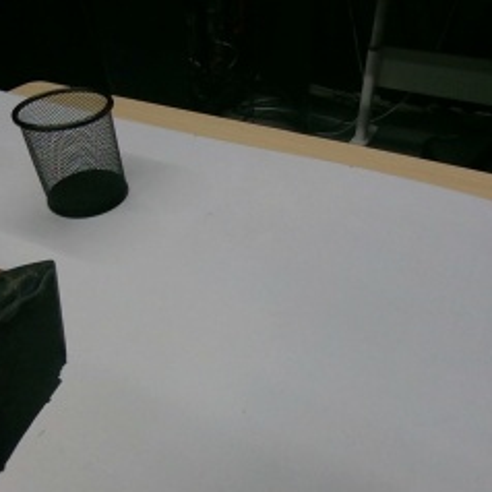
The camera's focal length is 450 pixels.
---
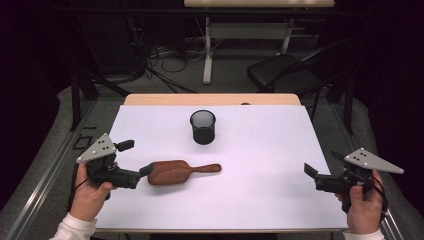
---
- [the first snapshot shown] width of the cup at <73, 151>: 7.5 cm.
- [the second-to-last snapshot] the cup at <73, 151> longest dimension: 12.7 cm.
